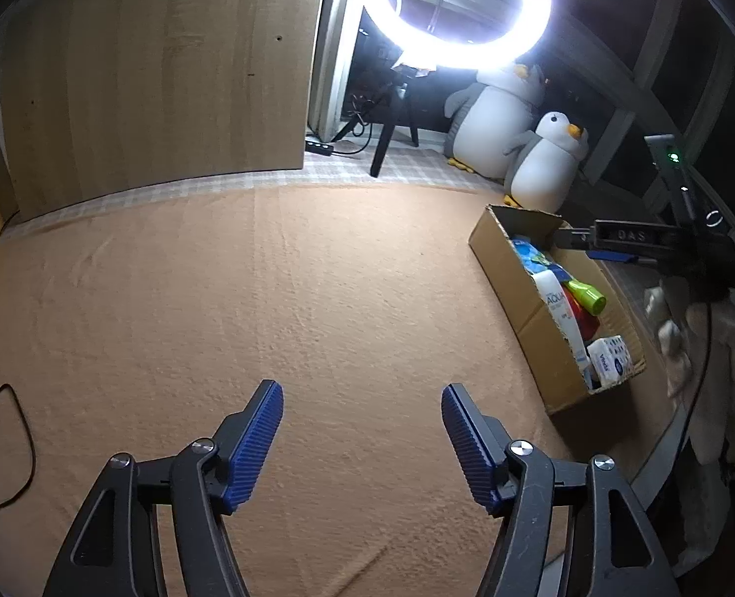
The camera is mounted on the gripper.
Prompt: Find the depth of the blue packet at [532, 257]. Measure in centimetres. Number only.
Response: 35.4

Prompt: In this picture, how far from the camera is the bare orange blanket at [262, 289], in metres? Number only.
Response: 0.292

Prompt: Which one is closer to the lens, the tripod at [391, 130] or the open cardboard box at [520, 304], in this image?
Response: open cardboard box

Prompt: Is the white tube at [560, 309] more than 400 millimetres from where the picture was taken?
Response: no

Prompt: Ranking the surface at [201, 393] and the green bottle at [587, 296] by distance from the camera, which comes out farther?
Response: green bottle at [587, 296]

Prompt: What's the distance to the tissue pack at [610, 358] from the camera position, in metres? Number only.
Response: 0.255

